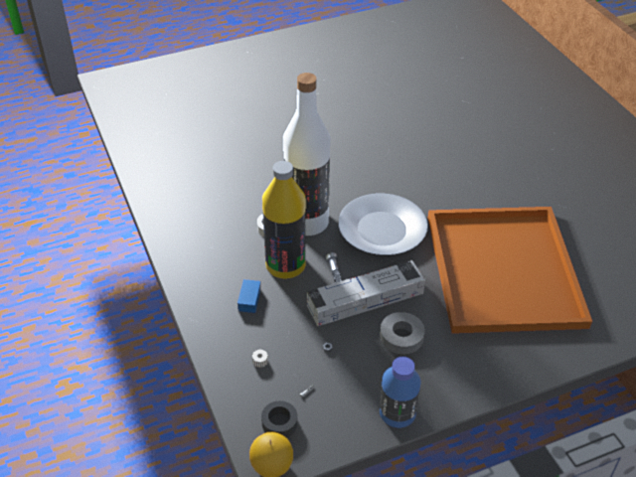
Query: Range to the plate at column 383, row 224? Reply in plain English.
Result: From the viewpoint of this photo, the plate at column 383, row 224 is 1.5 m away.
Query: Please estimate how far the bottle at column 399, row 394 lies from the block at column 248, row 296. Reply in plain English.
Result: The real-world distance between the bottle at column 399, row 394 and the block at column 248, row 296 is approximately 0.3 m.
Query: How far back from the lens is the bottle at column 399, row 394? Reply in plain English.
Result: From the viewpoint of this photo, the bottle at column 399, row 394 is 1.2 m away.
Query: What is the depth value of the block at column 248, row 296? Reply in plain English.
Result: In this image, the depth of the block at column 248, row 296 is roughly 1.4 m.
Query: Tell me the distance between the camera and the surface at column 62, row 421. Reply in plain English.
Result: From the viewpoint of this photo, the surface at column 62, row 421 is 2.0 m away.
Query: What's the depth to the surface at column 263, row 440? Reply in plain English.
Result: The camera is separated from the surface at column 263, row 440 by 1.1 m.
Query: How far is the surface at column 421, row 225 from where the picture was taken? Reply in plain English.
Result: The surface at column 421, row 225 has a depth from the camera of 1.5 m.
